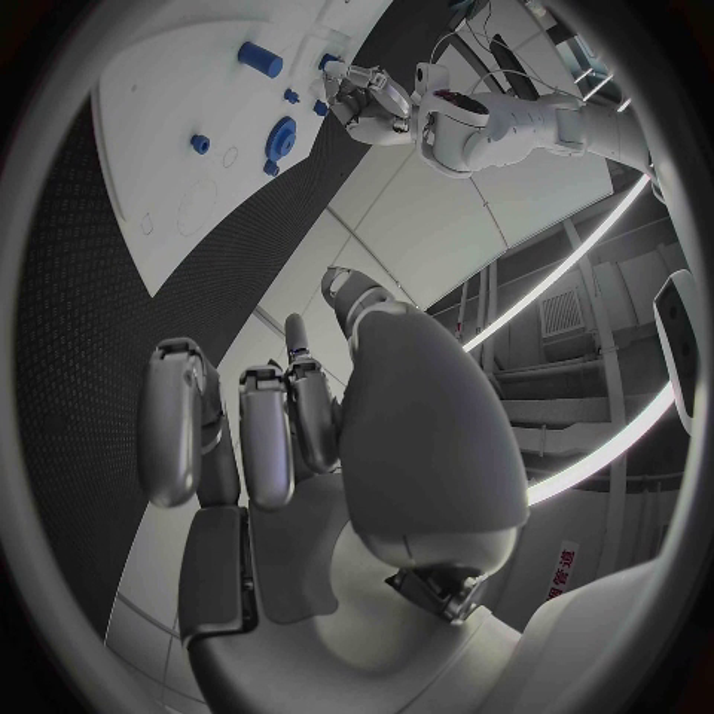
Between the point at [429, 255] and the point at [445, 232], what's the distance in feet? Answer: 0.7 feet
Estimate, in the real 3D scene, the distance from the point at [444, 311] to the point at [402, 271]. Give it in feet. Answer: 8.2 feet
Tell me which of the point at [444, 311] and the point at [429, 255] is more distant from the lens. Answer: the point at [444, 311]
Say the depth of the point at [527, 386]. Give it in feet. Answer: 6.7 feet
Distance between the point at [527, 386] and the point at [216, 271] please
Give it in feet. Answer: 10.2 feet
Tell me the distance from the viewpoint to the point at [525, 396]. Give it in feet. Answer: 6.9 feet
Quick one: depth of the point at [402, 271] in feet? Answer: 5.2 feet
